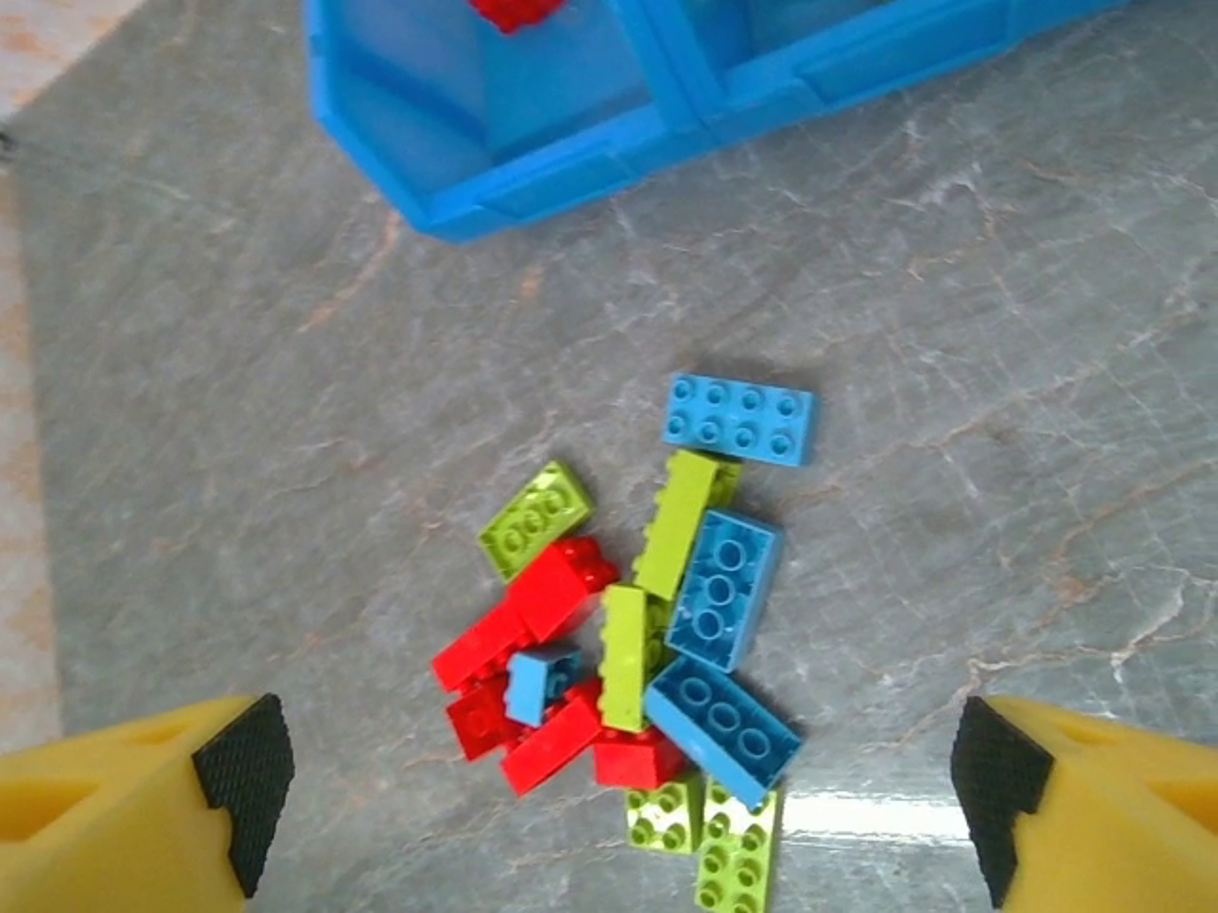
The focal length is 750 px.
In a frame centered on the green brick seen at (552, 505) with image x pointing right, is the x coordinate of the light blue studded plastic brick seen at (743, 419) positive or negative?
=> positive
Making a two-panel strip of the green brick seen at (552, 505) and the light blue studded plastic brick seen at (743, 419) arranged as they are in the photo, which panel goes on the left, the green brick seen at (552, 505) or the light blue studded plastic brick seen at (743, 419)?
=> the green brick
